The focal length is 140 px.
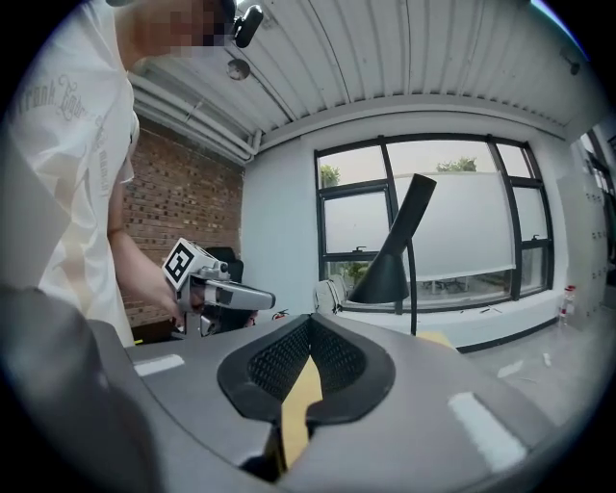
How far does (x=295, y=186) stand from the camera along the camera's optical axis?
1.753 m

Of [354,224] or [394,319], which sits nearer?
[394,319]

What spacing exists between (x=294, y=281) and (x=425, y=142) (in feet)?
8.287

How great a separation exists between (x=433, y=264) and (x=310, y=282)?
1435 mm

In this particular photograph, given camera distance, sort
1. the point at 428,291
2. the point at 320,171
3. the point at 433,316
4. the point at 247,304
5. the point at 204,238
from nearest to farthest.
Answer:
the point at 247,304 < the point at 433,316 < the point at 428,291 < the point at 204,238 < the point at 320,171

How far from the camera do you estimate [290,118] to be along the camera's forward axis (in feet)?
5.316

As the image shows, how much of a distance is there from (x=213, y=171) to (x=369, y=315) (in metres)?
2.672

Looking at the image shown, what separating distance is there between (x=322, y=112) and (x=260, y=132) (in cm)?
94.5

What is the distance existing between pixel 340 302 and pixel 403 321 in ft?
2.330

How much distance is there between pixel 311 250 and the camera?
5.583 ft

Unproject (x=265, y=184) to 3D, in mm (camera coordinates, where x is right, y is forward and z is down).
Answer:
(-650, 1939, -860)

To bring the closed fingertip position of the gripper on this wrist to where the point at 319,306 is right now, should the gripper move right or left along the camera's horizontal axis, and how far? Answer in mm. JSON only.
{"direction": "right", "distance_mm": 102}

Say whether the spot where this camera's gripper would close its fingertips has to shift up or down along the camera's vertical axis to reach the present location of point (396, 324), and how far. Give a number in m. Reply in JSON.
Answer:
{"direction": "down", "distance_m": 0.742}

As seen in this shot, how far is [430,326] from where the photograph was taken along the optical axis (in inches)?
40.54

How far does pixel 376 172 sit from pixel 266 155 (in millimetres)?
1625

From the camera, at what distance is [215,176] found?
165.4cm

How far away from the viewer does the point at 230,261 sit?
1.472 m

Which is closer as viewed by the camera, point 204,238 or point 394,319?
point 394,319

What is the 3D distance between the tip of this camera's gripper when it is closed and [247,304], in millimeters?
120

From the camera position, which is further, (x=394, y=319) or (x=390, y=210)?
(x=390, y=210)

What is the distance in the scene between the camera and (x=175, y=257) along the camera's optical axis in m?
0.183

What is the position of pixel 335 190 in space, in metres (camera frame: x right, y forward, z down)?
(0.315, 1.754, -0.686)

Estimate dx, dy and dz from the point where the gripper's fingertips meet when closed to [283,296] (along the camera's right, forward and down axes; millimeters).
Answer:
(-333, 1636, 598)

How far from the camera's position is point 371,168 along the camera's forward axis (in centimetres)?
165.4

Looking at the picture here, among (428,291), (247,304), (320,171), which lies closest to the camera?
(247,304)

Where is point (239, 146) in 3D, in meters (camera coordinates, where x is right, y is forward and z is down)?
(-0.962, 1.622, -1.316)

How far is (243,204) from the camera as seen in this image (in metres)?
2.086
